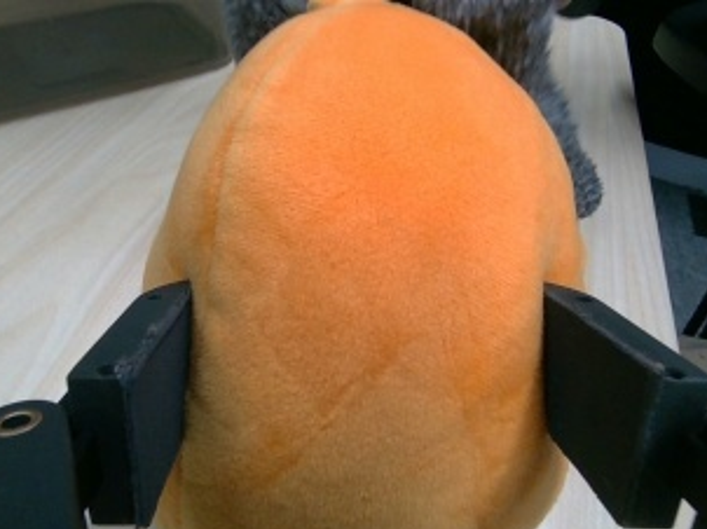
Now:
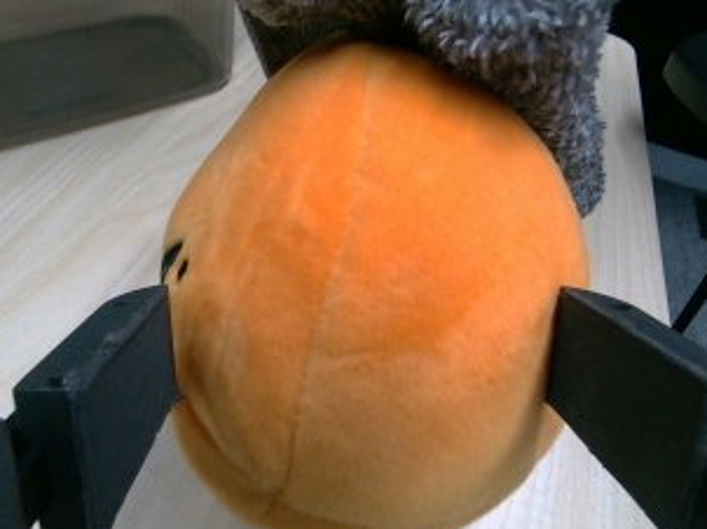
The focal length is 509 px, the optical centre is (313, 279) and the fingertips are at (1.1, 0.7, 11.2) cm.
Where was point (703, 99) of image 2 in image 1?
[690, 62]
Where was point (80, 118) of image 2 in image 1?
[90, 90]
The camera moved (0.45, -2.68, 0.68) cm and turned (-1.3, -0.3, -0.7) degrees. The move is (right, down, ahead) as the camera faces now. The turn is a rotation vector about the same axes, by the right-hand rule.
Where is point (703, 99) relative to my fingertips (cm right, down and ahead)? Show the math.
Match in image 1: (690, 62)
Lens distortion: small
Without the rotation = (690, 62) rotated by (1.3, 0.3, 0.7) degrees = (701, 52)
Shift in y = 52 - 99 = -47 px
Pixels from centre = 52 - 279 = -227 px
Depth = (focal length * move down - pixels from centre * move ahead) / shift = (509 * (-2.68) - (-227) * 0.68) / (-47) = (-1364.12 - (-154.36)) / (-47) = -1209.76 / (-47) = 25.7 cm
Right of the camera ≈ 19.9 cm
Down from the camera ≈ -9.2 cm
Offset = (right, down, depth) - fingertips = (19.9, -9.2, 25.7) - (1.1, 0.7, 11.2) = (18.8, -9.9, 14.5) cm
Would the fingertips close on that exact spot? no
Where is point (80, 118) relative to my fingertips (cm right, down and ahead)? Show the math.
Match in image 1: (90, 90)
Lens distortion: small
Without the rotation = (90, 90) rotated by (1.3, 0.3, 0.7) degrees = (94, 74)
Shift in y = 74 - 118 = -44 px
Pixels from centre = 74 - 279 = -205 px
Depth = (focal length * move down - pixels from centre * move ahead) / shift = (509 * (-2.68) - (-205) * 0.68) / (-44) = (-1364.12 - (-139.4)) / (-44) = -1224.72 / (-44) = 27.8 cm
Right of the camera ≈ -12.8 cm
Down from the camera ≈ -8.9 cm
Offset = (right, down, depth) - fingertips = (-12.8, -8.9, 27.8) - (1.1, 0.7, 11.2) = (-13.9, -9.6, 16.6) cm
Would the fingertips close on that exact spot? no
